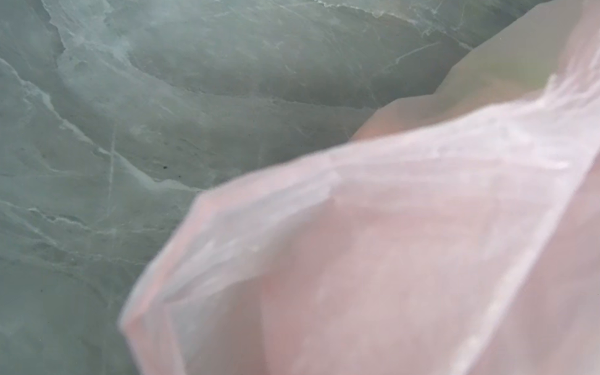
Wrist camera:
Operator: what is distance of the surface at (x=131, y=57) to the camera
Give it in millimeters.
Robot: 237 millimeters.
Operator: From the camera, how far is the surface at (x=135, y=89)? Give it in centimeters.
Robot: 22.9 centimeters.
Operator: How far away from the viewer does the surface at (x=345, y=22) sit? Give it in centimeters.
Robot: 27.3 centimeters.
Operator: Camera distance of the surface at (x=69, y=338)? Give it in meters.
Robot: 0.177 meters.
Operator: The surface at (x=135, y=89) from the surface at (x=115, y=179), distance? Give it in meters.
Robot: 0.049 meters.
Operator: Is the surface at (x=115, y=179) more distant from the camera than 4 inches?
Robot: Yep.
